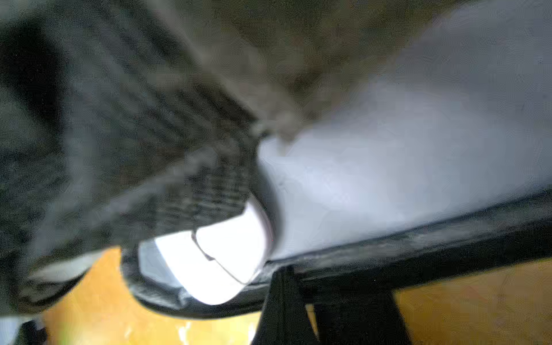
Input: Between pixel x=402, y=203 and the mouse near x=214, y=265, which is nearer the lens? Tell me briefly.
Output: Depth-wise, of the mouse near x=214, y=265 and pixel x=402, y=203, the nearer is pixel x=402, y=203.
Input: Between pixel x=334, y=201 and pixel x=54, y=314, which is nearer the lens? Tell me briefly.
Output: Depth-wise, of pixel x=54, y=314 and pixel x=334, y=201, the nearer is pixel x=334, y=201.
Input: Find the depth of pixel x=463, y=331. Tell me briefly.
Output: The estimated depth of pixel x=463, y=331 from the camera is 6.9 centimeters.
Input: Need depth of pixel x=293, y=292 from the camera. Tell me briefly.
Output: The distance from the camera to pixel x=293, y=292 is 7.9 centimeters.
